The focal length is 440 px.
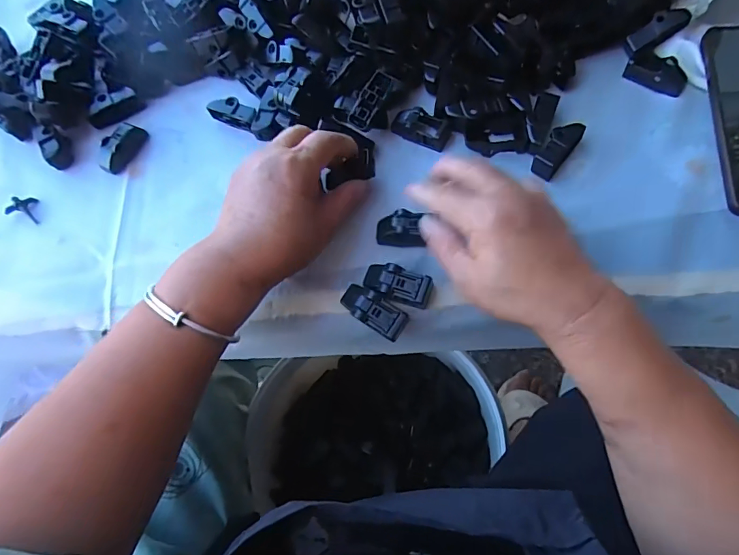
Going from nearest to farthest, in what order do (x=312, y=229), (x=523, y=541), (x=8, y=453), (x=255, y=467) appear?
1. (x=523, y=541)
2. (x=8, y=453)
3. (x=312, y=229)
4. (x=255, y=467)

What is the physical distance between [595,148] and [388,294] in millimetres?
209

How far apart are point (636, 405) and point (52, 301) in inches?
16.15

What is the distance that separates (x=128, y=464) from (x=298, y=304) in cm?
13.9

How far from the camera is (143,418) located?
259mm

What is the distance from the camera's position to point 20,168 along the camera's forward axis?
16.53 inches

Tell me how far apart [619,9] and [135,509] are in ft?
1.652

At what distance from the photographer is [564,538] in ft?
0.581

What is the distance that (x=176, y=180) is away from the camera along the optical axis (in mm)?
391

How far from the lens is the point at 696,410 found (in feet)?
0.707

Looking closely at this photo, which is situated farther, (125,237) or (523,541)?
(125,237)

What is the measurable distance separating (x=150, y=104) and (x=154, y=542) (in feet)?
1.204

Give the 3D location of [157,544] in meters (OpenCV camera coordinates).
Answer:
(-0.161, 0.206, 0.360)

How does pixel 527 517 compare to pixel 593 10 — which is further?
pixel 593 10

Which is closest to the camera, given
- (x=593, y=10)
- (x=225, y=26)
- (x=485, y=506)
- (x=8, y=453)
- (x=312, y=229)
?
(x=485, y=506)

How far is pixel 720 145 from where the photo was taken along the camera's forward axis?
31.7 centimetres

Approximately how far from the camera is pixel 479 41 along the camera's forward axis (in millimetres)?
358

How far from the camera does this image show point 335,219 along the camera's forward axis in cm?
32.8

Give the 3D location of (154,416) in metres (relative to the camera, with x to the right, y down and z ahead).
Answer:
(-0.120, 0.079, 0.265)

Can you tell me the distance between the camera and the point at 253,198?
0.294 m

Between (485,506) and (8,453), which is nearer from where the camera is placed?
(485,506)

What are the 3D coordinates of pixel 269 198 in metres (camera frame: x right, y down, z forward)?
(-0.062, -0.050, 0.290)

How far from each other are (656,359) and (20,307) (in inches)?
17.59
